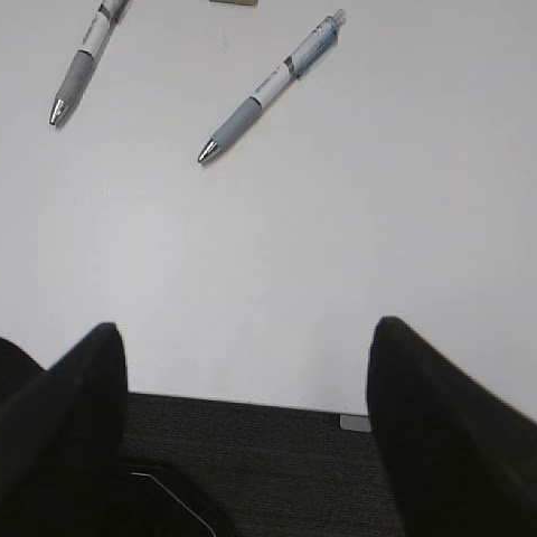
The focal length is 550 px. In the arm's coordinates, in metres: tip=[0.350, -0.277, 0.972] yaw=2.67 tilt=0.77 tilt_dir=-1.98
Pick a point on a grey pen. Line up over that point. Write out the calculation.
Grey pen: pixel (323, 36)
Spot straight below the gripper: (263, 410)
Error right in the image: about 0.042 m
Error up in the image: about 0.236 m
Image right, in the arm's axes = (cos(yaw), sin(yaw)) = (cos(2.67), sin(2.67)) = (-0.891, 0.454)
Image up, in the arm's axes = (-sin(yaw), cos(yaw)) = (-0.454, -0.891)
Move = error right * image right + error up * image up = 0.042 * (-0.891, 0.454) + 0.236 * (-0.454, -0.891) = (-0.145, -0.191) m
Goal = tip + move = (0.350, -0.277) + (-0.145, -0.191) = (0.205, -0.468) m
Distance to move = sqrt((-0.145)^2 + (-0.191)^2) = 0.240 m
Lined up already (within 0.02 m)? 0.240 >= 0.02, so no
